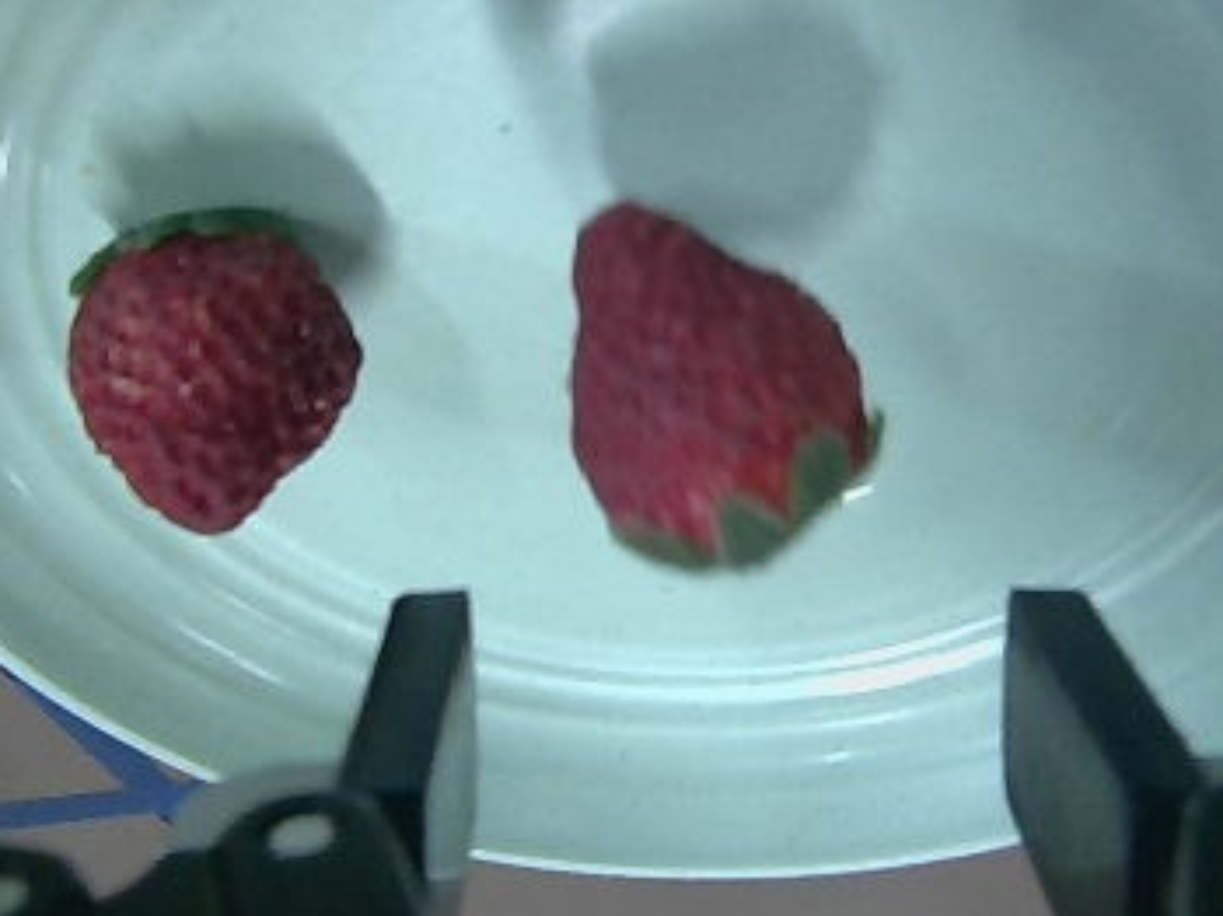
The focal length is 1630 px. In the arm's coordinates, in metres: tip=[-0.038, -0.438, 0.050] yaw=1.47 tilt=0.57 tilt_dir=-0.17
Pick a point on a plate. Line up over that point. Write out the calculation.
Plate: at (1168, 152)
Where the gripper would land: (743, 498)
Offset right in the image ≈ 0.045 m
Offset up in the image ≈ 0.027 m
Image right, in the arm's axes = (cos(yaw), sin(yaw)) = (cos(1.47), sin(1.47)) = (0.101, 0.995)
Image up, in the arm's axes = (-sin(yaw), cos(yaw)) = (-0.995, 0.101)
Move = offset right × image right + offset up × image up = 0.045 × (0.101, 0.995) + 0.027 × (-0.995, 0.101) = (-0.022, 0.048) m
Goal = tip + move = (-0.038, -0.438) + (-0.022, 0.048) = (-0.060, -0.390) m
Length of the move = √((-0.022)² + 0.048²) = 0.053 m
Lined up before moving (within 0.02 m)? 0.053 ≥ 0.02, so no
